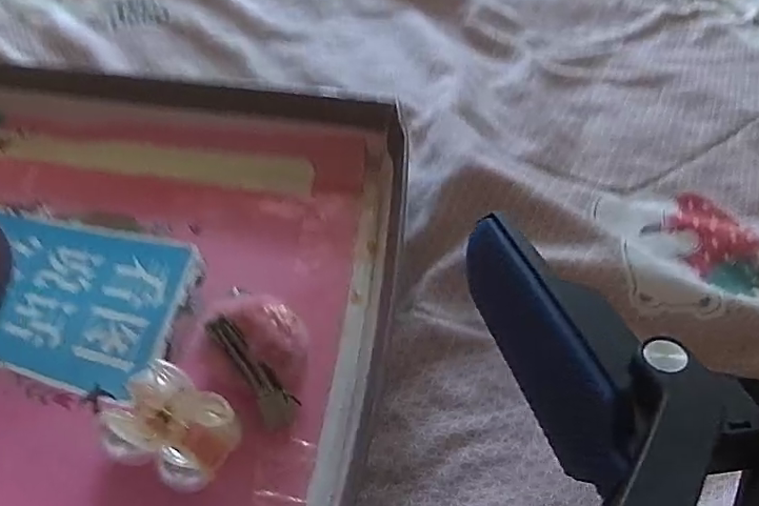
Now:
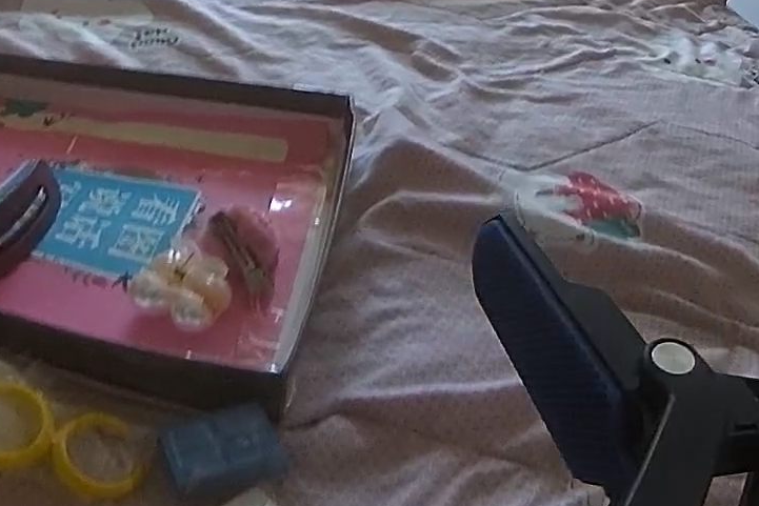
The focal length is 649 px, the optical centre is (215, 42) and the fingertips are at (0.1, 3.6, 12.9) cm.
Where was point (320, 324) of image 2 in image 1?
[365, 461]
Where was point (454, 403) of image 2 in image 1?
out of view
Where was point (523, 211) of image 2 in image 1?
[632, 266]
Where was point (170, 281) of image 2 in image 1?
[151, 426]
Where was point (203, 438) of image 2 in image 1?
out of view
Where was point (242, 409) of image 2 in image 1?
out of view
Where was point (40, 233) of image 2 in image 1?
out of view
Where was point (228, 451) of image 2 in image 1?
out of view
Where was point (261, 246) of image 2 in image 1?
[280, 364]
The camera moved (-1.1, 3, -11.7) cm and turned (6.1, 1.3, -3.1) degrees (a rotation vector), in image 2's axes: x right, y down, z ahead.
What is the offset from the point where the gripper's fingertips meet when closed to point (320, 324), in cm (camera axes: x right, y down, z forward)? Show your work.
In image 1: (365, 461)
Lens distortion: too large to triangulate
Estimated depth: about 28.9 cm
Right of the camera: about 5.1 cm
Down from the camera: about 13.6 cm
Offset = (right, down, depth) - fingertips = (5.1, 13.6, 28.9) - (0.1, 3.6, 12.9) = (5.0, 10.0, 16.0) cm
Is that point where the fingertips would close? no
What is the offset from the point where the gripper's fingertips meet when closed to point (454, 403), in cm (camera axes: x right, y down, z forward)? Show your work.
In image 1: out of view, so can't triangulate
Estimated depth: about 22.0 cm
Right of the camera: about 9.7 cm
Down from the camera: about 14.7 cm
Offset = (right, down, depth) - fingertips = (9.7, 14.7, 22.0) - (0.1, 3.6, 12.9) = (9.6, 11.1, 9.1) cm
Is that point where the fingertips would close? no
